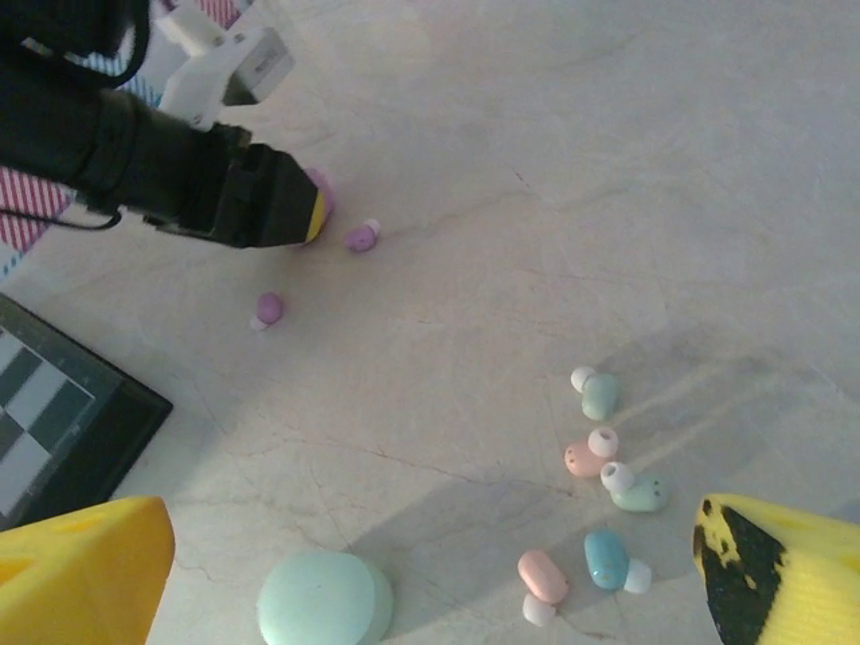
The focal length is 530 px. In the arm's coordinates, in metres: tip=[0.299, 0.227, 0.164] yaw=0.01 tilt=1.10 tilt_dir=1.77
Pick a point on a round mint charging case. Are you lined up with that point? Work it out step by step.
Round mint charging case: at (323, 601)
Spot straight below the gripper: (569, 614)
Gap right in the picture ≈ -0.100 m
Gap up in the picture ≈ 0.008 m
Picture right, in the arm's axes = (cos(yaw), sin(yaw)) = (cos(0.01), sin(0.01)) = (1.000, 0.010)
Picture up, in the arm's axes = (-sin(yaw), cos(yaw)) = (-0.010, 1.000)
Move = gap right · picture right + gap up · picture up = -0.100 · (1.000, 0.010) + 0.008 · (-0.010, 1.000) = (-0.100, 0.007) m
New position = tip + move = (0.299, 0.227) + (-0.100, 0.007) = (0.199, 0.234) m
Distance to move = √((-0.100)² + 0.007²) = 0.100 m
Lined up (within 0.02 m)? 0.100 ≥ 0.02, so no
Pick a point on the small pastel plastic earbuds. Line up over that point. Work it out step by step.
Small pastel plastic earbuds: at (599, 395)
Spot straight below the gripper: (569, 614)
Gap right in the picture ≈ 0.030 m
Gap up in the picture ≈ 0.087 m
Picture right, in the arm's axes = (cos(yaw), sin(yaw)) = (cos(0.01), sin(0.01)) = (1.000, 0.010)
Picture up, in the arm's axes = (-sin(yaw), cos(yaw)) = (-0.010, 1.000)
Move = gap right · picture right + gap up · picture up = 0.030 · (1.000, 0.010) + 0.087 · (-0.010, 1.000) = (0.029, 0.087) m
New position = tip + move = (0.299, 0.227) + (0.029, 0.087) = (0.328, 0.314) m
Distance to move = √(0.029² + 0.087²) = 0.092 m
Lined up before moving (within 0.02 m)? 0.092 ≥ 0.02, so no
